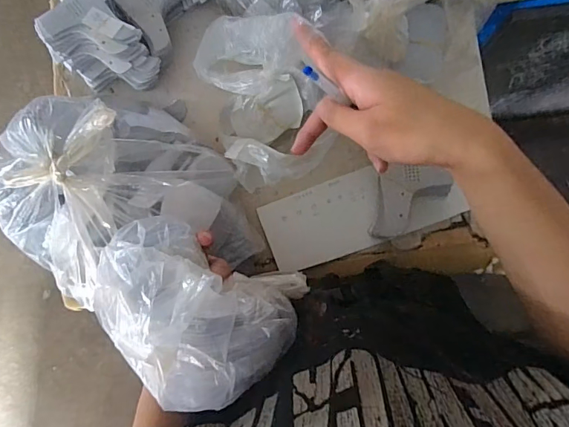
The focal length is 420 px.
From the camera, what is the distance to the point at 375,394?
0.276 metres

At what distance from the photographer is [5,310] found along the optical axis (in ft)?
4.756

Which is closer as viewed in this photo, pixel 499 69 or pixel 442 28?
pixel 442 28

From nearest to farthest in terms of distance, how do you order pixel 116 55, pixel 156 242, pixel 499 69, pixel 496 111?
pixel 156 242 < pixel 116 55 < pixel 499 69 < pixel 496 111

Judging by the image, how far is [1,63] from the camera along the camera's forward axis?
4.550 feet

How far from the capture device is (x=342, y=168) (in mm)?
576

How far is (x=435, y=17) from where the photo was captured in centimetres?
51.3

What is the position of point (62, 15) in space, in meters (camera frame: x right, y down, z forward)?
(-0.254, -0.227, 0.427)

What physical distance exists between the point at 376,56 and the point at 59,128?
14.05 inches

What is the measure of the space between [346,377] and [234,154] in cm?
21.6

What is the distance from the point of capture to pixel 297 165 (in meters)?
0.409

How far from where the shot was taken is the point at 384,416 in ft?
0.857

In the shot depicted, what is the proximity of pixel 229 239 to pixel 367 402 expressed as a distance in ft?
0.871

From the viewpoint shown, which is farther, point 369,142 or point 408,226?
point 408,226

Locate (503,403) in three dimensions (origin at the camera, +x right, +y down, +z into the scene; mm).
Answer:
(134, 116, 293)

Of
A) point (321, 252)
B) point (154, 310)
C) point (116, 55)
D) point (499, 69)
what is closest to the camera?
point (154, 310)

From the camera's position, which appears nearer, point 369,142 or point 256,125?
point 369,142

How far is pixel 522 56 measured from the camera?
40.00 inches

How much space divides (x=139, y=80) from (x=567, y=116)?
1.441 metres

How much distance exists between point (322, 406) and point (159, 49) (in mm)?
448

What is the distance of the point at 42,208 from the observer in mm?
424

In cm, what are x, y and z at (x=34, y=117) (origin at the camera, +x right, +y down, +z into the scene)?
(-25.0, -9.6, 38.1)

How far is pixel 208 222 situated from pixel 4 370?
1460 millimetres
